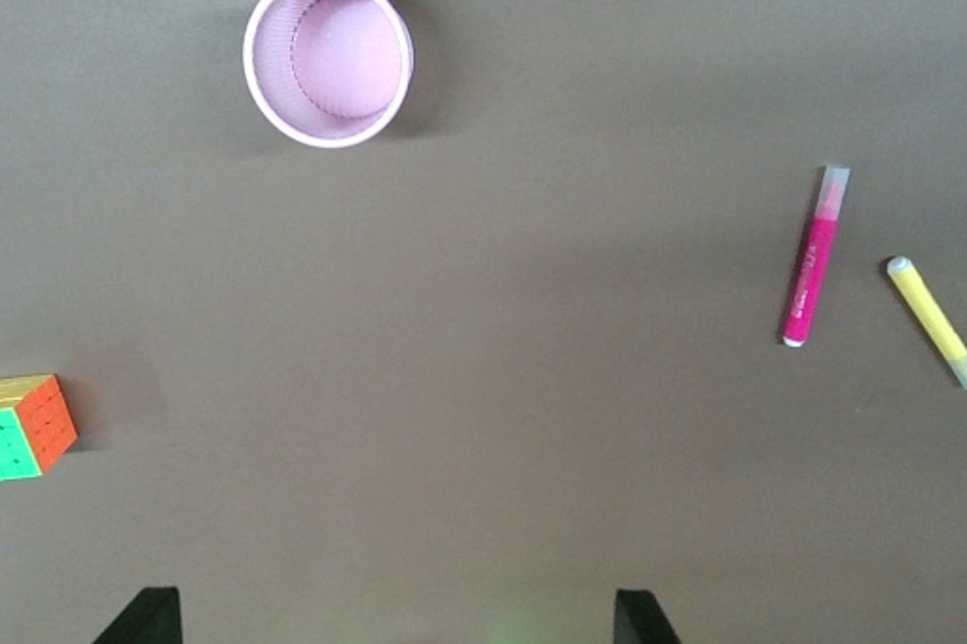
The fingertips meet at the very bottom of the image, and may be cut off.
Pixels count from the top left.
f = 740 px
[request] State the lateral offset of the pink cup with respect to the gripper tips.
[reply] Left 0.07 m.
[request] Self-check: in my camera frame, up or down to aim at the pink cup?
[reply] Up.
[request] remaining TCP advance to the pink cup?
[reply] 0.33 m.
